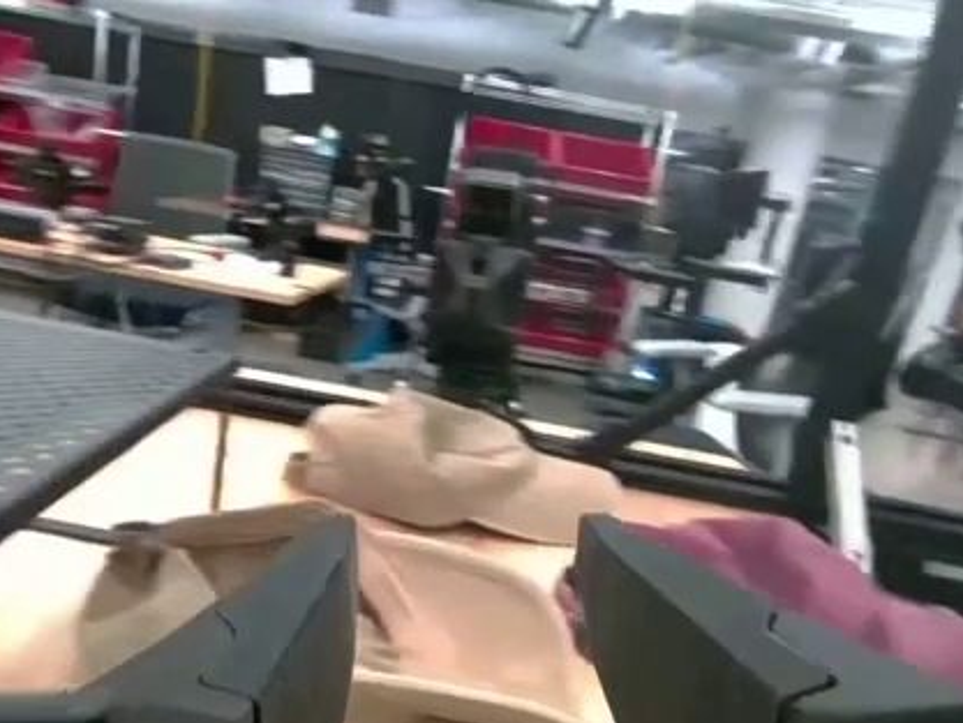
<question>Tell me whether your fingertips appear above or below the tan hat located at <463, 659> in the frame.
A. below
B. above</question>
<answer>B</answer>
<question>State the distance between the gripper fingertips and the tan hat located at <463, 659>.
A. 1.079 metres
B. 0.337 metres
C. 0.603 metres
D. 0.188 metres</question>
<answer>B</answer>
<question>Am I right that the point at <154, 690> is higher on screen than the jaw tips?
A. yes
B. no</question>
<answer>B</answer>
